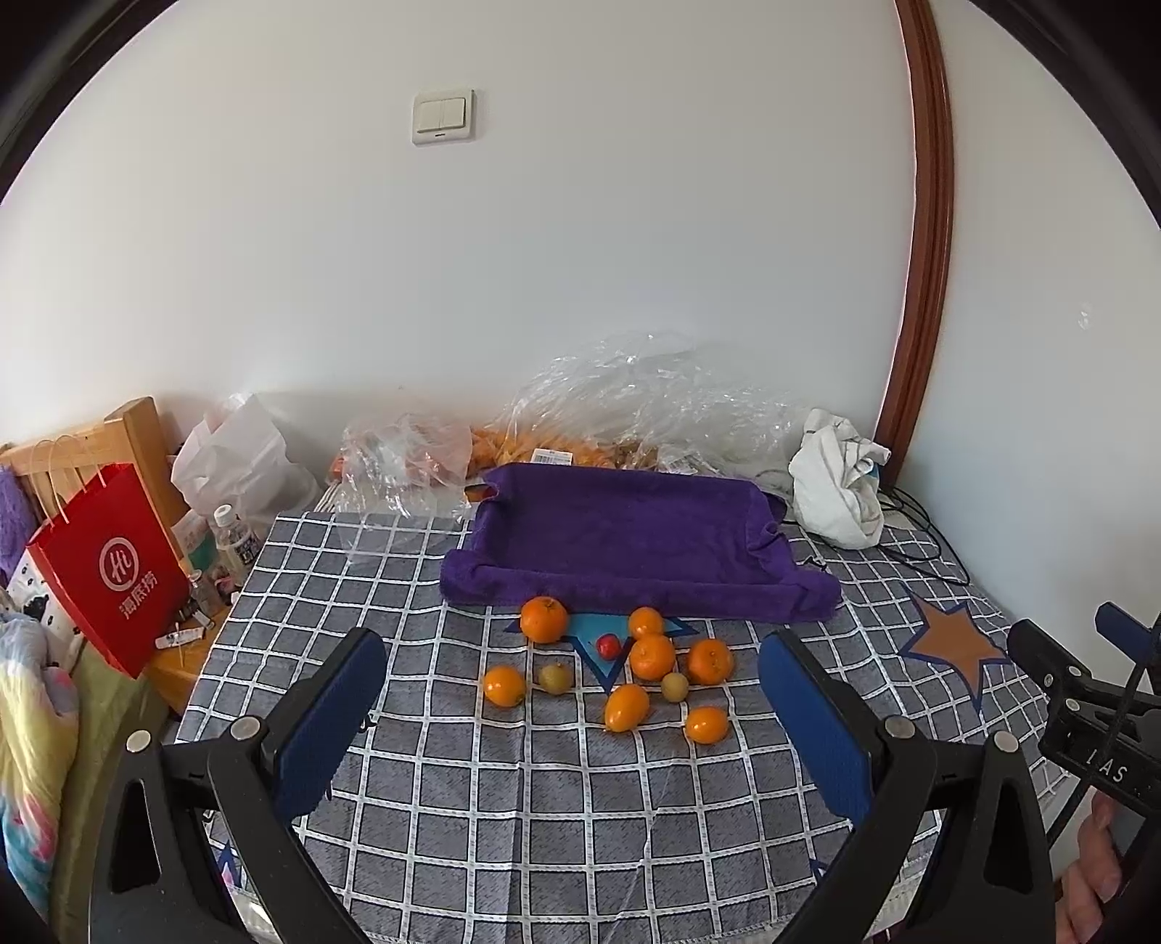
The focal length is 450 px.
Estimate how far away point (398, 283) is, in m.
0.565
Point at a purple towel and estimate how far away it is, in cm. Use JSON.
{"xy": [594, 539], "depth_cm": 50.9}
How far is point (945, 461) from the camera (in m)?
0.570
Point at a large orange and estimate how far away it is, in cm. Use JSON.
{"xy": [651, 657], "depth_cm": 34.7}
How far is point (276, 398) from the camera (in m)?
0.640
